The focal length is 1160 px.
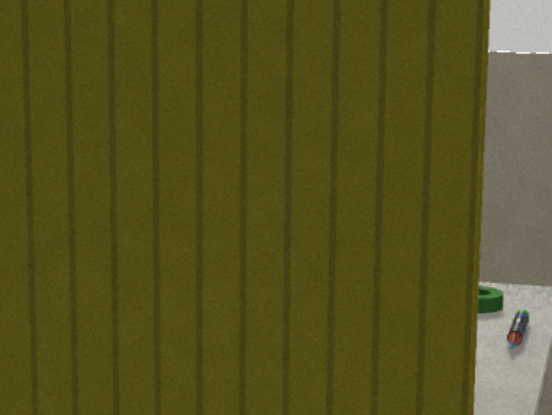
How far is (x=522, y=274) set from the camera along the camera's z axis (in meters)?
1.942

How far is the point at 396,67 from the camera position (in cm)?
42.1

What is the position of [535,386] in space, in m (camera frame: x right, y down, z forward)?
(0.262, 0.182, 1.159)

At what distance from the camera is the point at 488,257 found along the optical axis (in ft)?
6.409

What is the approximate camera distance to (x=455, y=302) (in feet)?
1.409

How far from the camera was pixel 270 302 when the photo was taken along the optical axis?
0.451m

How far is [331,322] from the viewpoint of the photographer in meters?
0.445

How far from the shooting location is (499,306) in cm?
144.4

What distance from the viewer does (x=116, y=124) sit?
457 mm

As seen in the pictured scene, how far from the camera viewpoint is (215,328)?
459 mm
